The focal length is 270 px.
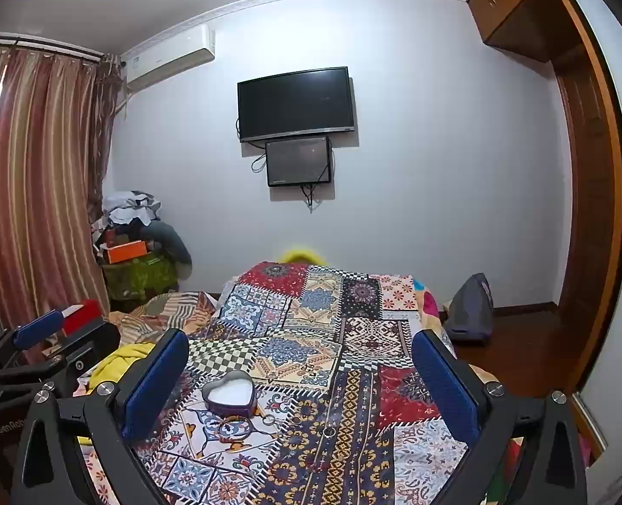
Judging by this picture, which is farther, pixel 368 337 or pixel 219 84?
pixel 219 84

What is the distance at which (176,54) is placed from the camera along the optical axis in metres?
1.372

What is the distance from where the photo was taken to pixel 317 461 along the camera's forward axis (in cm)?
29.7

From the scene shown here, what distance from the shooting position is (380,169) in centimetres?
153.9

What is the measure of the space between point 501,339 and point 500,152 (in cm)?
123.2

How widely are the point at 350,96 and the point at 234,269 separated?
1.408 m

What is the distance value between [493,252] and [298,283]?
1423mm

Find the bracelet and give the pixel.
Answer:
(231, 427)

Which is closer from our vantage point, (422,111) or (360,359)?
(360,359)

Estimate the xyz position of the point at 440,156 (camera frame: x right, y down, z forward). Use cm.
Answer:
(81.9, -60.0, 144.9)

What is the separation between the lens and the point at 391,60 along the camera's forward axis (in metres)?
1.337

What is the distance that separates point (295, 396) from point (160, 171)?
1969mm

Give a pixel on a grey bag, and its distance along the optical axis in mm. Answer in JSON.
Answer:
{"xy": [472, 313], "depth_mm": 1349}

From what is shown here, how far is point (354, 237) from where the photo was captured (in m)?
1.674

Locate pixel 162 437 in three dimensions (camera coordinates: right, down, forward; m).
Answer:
(-0.250, 0.317, 0.319)

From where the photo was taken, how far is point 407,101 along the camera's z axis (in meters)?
1.397

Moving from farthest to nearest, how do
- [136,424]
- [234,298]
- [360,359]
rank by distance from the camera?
[234,298]
[360,359]
[136,424]

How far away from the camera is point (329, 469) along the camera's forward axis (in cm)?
28.4

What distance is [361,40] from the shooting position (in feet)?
4.355

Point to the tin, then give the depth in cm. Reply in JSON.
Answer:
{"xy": [229, 393], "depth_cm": 41.6}
